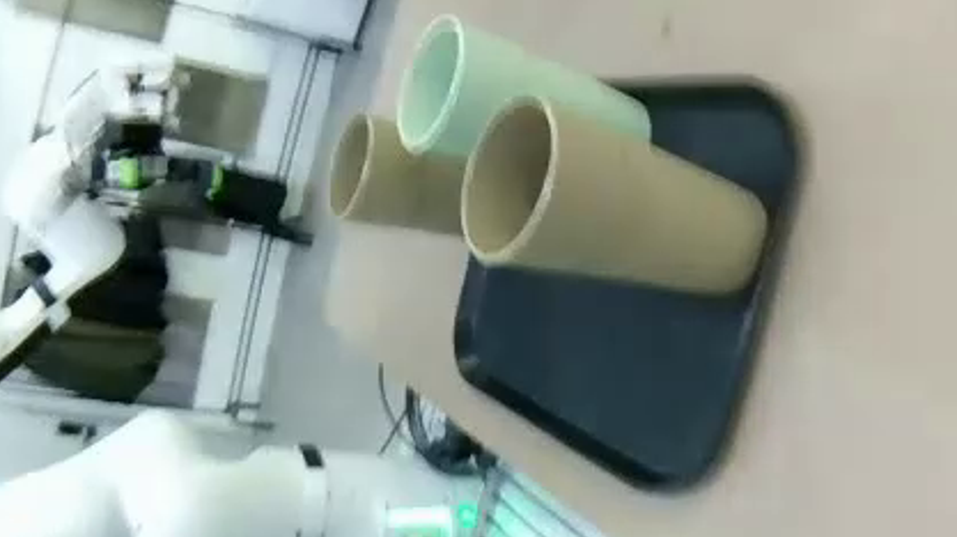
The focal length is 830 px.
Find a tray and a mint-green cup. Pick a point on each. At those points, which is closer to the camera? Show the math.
Tray: at (623, 370), depth ~ 55.9 cm
Mint-green cup: at (464, 74), depth ~ 47.0 cm
Compare the depths: 47.0 < 55.9
Closer to the camera: mint-green cup
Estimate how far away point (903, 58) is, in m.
0.396
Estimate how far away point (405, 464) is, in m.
0.989
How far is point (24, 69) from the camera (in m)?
3.336
